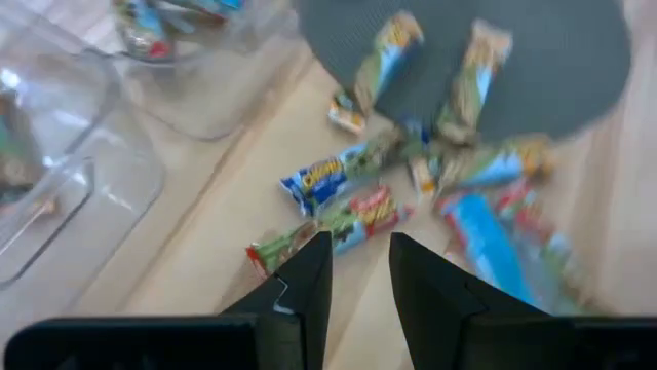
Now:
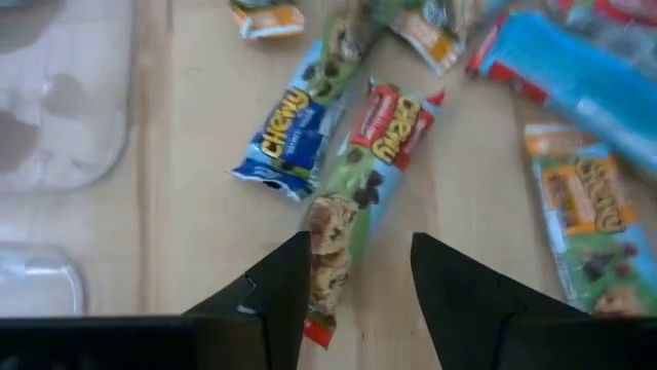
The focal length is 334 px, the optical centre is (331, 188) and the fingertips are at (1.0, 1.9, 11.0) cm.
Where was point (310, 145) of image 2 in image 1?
[328, 192]
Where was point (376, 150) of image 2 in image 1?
[359, 215]
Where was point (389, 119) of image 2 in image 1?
[376, 203]
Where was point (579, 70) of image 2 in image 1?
[489, 242]
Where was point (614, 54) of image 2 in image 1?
[512, 247]
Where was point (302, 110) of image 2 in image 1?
[335, 172]
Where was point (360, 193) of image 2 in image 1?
[338, 231]
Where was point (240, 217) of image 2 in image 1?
[267, 206]
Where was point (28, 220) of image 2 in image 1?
[154, 134]
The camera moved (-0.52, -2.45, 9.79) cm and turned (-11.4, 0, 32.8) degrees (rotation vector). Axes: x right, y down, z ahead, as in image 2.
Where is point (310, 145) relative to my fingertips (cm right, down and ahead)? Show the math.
Match in image 1: (328, 192)
Lens distortion: small
With the camera's turn undone = (328, 192) rotated by (11.4, 0, -32.8) degrees = (312, 129)
Shift in y = 129 - 145 = -16 px
Pixels from centre = 129 - 188 = -59 px
Depth = (focal length × move down - pixels from centre × move ahead) / shift = (334 × (-2.45) - (-59) × 9.79) / (-16) = (-818.3 - (-577.61)) / (-16) = -240.69 / (-16) = 15.0 cm
Right of the camera = (x - centre x) × depth / focal length = (310 - 331) × 15.0 / 334 = -0.9 cm
Down from the camera = (y - centre y) × depth / focal length = (145 - 188) × 15.0 / 334 = -1.9 cm
Offset = (right, down, depth) - fingertips = (-0.9, -1.9, 15.0) - (1.0, 1.9, 11.0) = (-1.9, -3.8, 4.0) cm
Between the fingers? no
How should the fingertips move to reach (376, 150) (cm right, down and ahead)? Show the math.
Match in image 1: (359, 215)
Lens distortion: small
With the camera's turn undone = (359, 215) rotated by (11.4, 0, -32.8) degrees = (351, 132)
Shift in x = 351 - 376 = -25 px
Pixels from centre = 351 - 331 = 20 px
Depth = (focal length × move right - pixels from centre × move ahead) / shift = (334 × (-0.52) - 20 × 9.79) / (-25) = (-173.68 - 195.8) / (-25) = -369.48 / (-25) = 14.8 cm
Right of the camera = (x - centre x) × depth / focal length = (376 - 331) × 14.8 / 334 = 2.0 cm
Down from the camera = (y - centre y) × depth / focal length = (150 - 188) × 14.8 / 334 = -1.7 cm
Offset = (right, down, depth) - fingertips = (2.0, -1.7, 14.8) - (1.0, 1.9, 11.0) = (1.0, -3.6, 3.8) cm
Between the fingers? no
